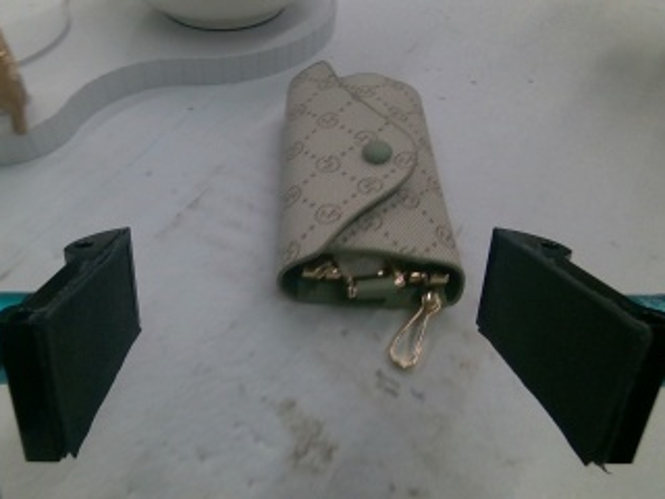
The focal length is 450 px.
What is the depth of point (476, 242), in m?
0.180
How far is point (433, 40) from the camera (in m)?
0.291
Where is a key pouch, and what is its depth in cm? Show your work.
Location: (366, 238)
Opposite edges: (283, 210), (447, 219)
Size in the image = √((447 - 283)² + (219 - 210)²) = 164 px
True size ≈ 5.7 cm
Depth = focal length · true size / size in the image = 450 · 5.7 / 164 = 15.6 cm
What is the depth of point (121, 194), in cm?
19.3
